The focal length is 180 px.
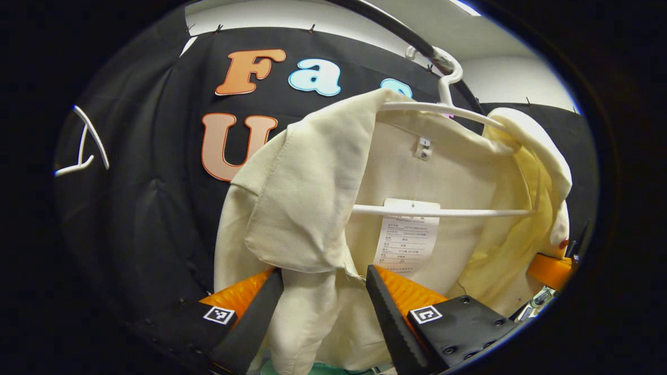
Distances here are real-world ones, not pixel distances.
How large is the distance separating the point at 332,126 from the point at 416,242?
115 mm

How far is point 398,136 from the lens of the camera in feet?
0.419

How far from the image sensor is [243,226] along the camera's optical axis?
0.361 feet

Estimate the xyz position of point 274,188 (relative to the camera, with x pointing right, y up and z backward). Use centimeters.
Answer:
(-3.3, -0.1, -9.8)

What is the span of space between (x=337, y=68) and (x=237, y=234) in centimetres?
91.1

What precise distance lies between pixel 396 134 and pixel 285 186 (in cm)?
9.3

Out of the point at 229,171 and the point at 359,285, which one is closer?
the point at 359,285

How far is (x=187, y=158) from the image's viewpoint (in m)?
0.622

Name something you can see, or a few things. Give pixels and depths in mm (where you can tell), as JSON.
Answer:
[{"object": "black rail", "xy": [359, 9]}, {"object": "bare white hanger", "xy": [98, 140]}, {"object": "cream jacket", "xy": [302, 198], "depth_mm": 98}, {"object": "long white care label", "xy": [407, 237], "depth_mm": 125}]

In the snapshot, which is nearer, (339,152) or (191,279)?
(339,152)

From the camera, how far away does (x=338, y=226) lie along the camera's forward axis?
0.345ft

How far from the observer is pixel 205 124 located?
0.585m

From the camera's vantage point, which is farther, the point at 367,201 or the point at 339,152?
the point at 367,201

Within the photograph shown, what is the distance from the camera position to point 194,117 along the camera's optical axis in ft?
1.887

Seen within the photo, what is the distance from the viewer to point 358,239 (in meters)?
0.128

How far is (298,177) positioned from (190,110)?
2.931 feet

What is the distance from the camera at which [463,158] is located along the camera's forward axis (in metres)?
0.128

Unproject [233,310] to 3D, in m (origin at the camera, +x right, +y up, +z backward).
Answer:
(-0.050, -0.072, -0.060)
